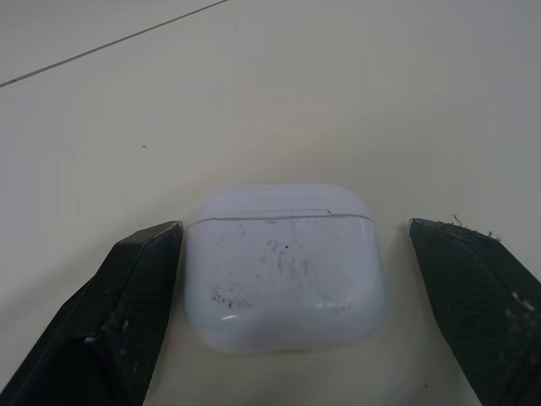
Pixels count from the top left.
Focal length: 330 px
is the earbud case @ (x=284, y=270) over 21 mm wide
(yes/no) Yes
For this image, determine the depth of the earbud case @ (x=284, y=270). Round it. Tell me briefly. The camera is separated from the earbud case @ (x=284, y=270) by 8 cm.
